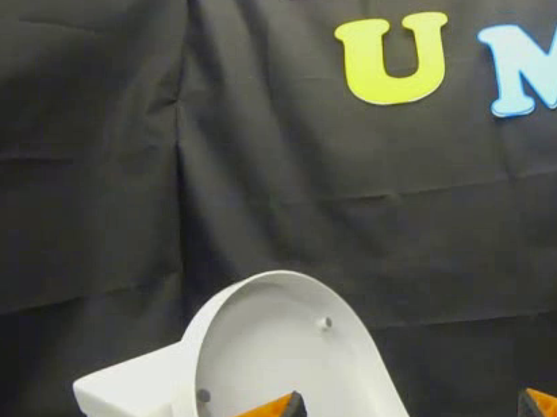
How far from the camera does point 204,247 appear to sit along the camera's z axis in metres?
1.253

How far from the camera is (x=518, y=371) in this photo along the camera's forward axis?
3.257ft

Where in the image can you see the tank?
(131, 400)

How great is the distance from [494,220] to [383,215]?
0.304 metres

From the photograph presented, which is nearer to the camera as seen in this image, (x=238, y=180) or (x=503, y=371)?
(x=503, y=371)

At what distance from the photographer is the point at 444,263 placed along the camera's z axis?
1098 millimetres

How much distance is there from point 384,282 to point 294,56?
82.1 cm

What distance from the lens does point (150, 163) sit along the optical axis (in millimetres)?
1216

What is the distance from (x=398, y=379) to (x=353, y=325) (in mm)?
725

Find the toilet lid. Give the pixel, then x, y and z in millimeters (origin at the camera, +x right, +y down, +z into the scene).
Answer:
[300, 373], at (15, 228, 498)

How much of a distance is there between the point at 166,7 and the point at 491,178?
4.010 ft

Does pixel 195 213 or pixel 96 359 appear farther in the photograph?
pixel 195 213

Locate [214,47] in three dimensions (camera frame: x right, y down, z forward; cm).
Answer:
(-24.1, -58.1, 132.0)

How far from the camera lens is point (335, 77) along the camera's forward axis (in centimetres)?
124.6

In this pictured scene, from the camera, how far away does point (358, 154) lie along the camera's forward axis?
1204 millimetres

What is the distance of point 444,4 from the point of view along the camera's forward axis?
1.150 m

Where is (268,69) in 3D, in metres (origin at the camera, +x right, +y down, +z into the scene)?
(-0.053, -0.485, 1.290)

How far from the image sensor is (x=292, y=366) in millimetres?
490

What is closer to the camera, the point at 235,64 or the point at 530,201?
the point at 530,201
